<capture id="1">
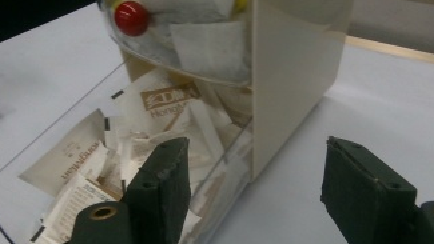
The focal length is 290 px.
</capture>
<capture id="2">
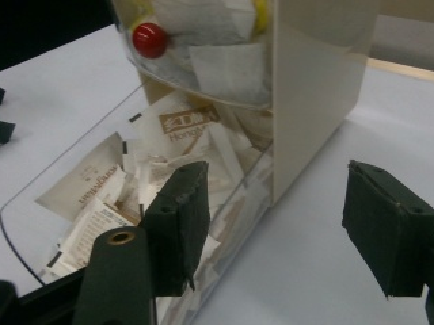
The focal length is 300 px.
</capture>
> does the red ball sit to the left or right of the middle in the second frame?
left
